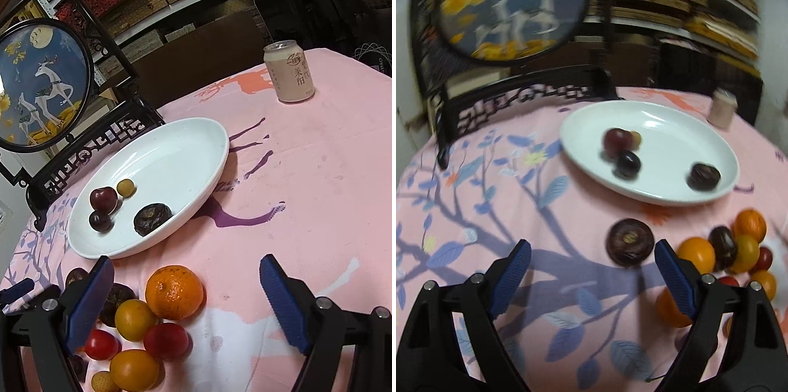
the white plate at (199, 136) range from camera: 12.8 inches
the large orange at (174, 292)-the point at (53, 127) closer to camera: The large orange at (174, 292)
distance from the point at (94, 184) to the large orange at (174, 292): 11.0 inches
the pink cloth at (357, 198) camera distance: 6.1 inches
